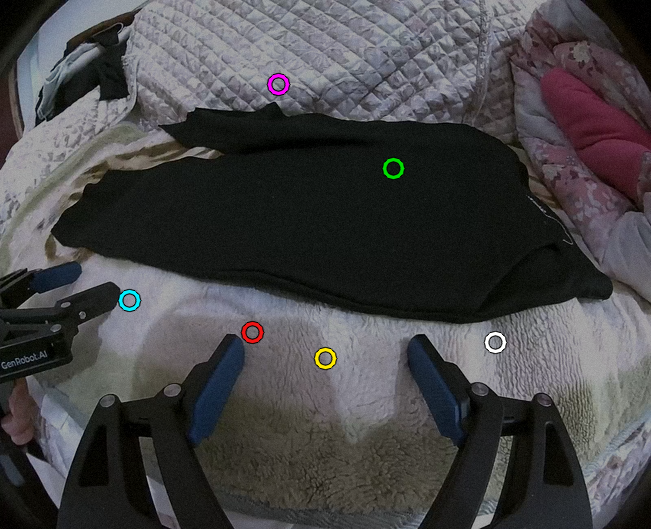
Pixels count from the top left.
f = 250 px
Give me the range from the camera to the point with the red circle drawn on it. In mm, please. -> approximately 119 mm
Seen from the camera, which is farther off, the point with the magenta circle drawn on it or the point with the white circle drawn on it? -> the point with the magenta circle drawn on it
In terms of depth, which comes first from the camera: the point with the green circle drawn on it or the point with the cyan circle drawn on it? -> the point with the cyan circle drawn on it
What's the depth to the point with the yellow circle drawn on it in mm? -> approximately 110 mm
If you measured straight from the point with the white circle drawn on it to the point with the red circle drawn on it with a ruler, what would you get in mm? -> approximately 131 mm
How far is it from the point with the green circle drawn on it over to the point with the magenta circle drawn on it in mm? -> approximately 330 mm
